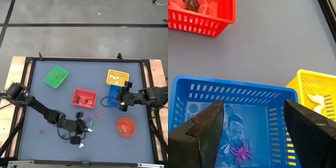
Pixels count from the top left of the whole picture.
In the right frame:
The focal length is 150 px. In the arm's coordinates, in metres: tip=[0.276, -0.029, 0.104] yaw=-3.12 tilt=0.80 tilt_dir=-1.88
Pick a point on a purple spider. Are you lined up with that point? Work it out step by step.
Purple spider: at (240, 152)
Going straight down, the gripper lands at: (220, 125)
Offset right in the image ≈ 0.027 m
Offset up in the image ≈ -0.033 m
Image right, in the arm's axes = (cos(yaw), sin(yaw)) = (cos(-3.12), sin(-3.12)) = (-1.000, -0.022)
Image up, in the arm's axes = (-sin(yaw), cos(yaw)) = (0.022, -1.000)
Move = offset right · image right + offset up · image up = 0.027 · (-1.000, -0.022) + (-0.033) · (0.022, -1.000) = (-0.028, 0.032) m
New position = tip + move = (0.276, -0.029) + (-0.028, 0.032) = (0.248, 0.003) m
Distance to move = √((-0.028)² + 0.032²) = 0.043 m
Lined up (within 0.02 m)? 0.043 ≥ 0.02, so no
